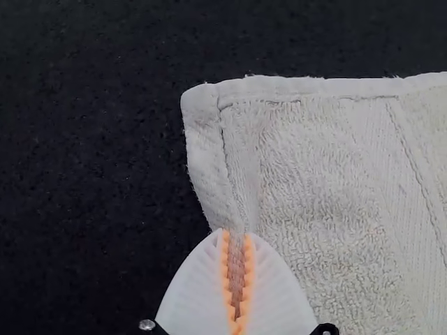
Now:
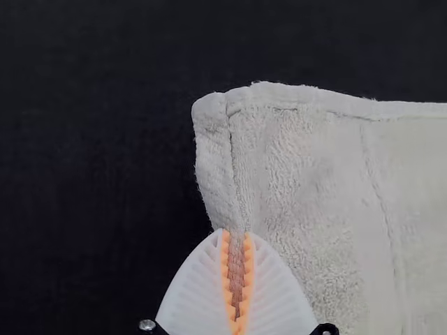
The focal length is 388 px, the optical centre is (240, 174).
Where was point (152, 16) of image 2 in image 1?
out of view
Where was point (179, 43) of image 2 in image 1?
out of view
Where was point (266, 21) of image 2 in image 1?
out of view
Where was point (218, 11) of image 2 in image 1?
out of view
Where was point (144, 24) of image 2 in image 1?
out of view
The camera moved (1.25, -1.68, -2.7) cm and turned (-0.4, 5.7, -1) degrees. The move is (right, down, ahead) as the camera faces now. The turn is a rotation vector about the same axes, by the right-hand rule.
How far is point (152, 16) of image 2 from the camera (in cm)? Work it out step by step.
Match in image 1: out of view, so can't triangulate
Depth by eye ≈ 18.9 cm
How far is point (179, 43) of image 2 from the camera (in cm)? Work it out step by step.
Match in image 1: out of view, so can't triangulate
Depth by eye ≈ 18.4 cm
